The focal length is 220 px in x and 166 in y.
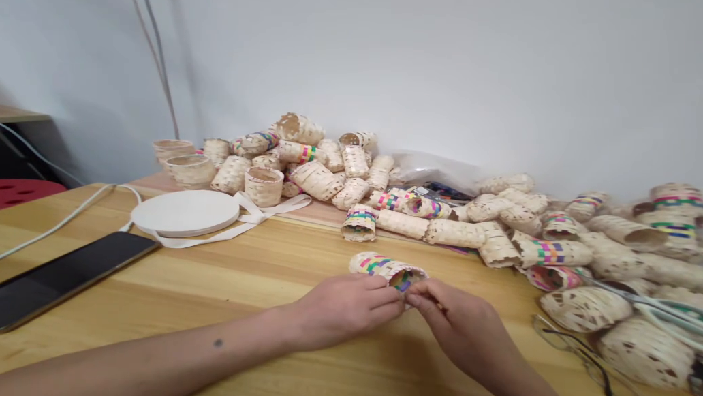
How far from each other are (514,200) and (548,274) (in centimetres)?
22.6

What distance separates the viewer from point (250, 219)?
436mm

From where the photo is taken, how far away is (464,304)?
0.186m

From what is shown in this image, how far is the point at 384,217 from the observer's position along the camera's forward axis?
45.1 centimetres

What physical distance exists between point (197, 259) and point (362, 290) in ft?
0.913

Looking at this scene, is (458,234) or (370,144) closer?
(458,234)

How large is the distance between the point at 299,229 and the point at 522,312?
427 millimetres

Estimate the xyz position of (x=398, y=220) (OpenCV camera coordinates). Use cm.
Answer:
(9.9, 6.4, 44.5)

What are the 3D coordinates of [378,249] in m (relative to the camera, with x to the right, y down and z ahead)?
(0.054, 0.135, 0.414)

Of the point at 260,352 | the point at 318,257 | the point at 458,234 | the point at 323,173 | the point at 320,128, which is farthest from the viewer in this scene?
the point at 320,128

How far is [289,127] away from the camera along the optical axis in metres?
0.616

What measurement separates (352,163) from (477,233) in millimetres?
360

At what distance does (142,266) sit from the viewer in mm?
306

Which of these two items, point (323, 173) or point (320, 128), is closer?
point (323, 173)

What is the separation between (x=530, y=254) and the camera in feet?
1.241

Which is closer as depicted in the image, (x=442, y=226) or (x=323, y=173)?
(x=442, y=226)

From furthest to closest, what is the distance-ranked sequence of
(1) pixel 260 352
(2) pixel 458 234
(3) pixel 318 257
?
1. (2) pixel 458 234
2. (3) pixel 318 257
3. (1) pixel 260 352

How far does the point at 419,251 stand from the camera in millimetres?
424

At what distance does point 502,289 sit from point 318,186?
17.49 inches

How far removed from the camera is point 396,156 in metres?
0.703

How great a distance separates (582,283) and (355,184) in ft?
1.656

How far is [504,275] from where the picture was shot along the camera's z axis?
0.404 metres

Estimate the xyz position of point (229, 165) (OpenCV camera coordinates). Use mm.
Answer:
(-271, -95, 495)
